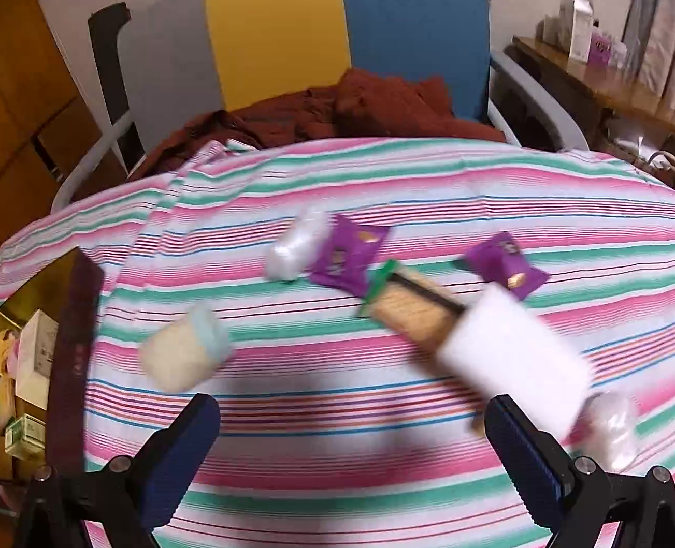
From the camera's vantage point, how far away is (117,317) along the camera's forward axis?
26.7 cm

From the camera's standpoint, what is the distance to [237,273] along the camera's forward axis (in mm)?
289

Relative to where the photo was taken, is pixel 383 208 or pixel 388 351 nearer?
pixel 388 351

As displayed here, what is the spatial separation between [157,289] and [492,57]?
35.83 inches

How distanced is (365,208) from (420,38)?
0.658 m

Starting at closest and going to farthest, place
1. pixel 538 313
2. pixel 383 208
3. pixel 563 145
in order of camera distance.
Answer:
pixel 538 313 < pixel 383 208 < pixel 563 145

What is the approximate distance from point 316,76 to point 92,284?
73.3 centimetres

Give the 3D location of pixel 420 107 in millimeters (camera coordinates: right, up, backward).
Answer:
(109, 226, -378)

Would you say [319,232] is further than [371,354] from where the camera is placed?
Yes

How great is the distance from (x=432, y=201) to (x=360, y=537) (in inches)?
11.82

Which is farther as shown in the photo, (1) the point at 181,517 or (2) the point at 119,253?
(2) the point at 119,253

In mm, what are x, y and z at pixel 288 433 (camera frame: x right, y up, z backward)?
(-35, -110, -200)

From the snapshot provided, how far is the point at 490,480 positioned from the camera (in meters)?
0.159

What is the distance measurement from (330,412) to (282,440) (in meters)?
0.040

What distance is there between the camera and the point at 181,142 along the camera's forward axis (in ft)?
1.961

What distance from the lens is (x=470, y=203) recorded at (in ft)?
0.987

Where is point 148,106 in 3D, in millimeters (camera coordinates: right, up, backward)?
(-623, 569, -812)

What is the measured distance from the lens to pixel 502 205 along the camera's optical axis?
0.971 ft

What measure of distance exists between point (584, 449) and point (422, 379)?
13.7cm

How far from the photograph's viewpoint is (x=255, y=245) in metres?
0.306

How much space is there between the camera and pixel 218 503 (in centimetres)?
17.0

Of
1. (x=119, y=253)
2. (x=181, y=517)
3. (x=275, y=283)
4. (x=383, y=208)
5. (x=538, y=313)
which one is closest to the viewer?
(x=181, y=517)

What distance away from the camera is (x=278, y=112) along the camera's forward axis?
2.308ft
